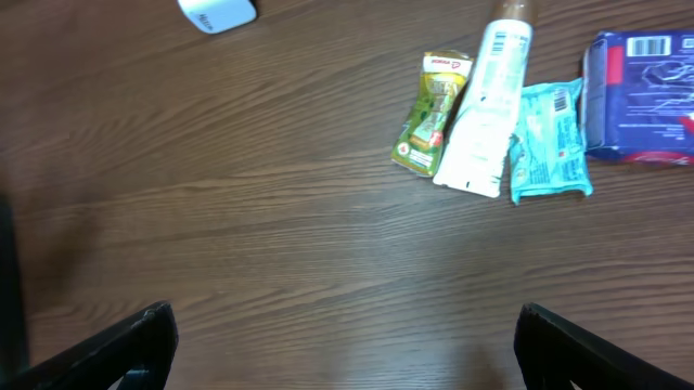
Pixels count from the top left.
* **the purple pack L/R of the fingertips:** right
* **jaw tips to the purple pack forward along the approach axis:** 26.1 cm
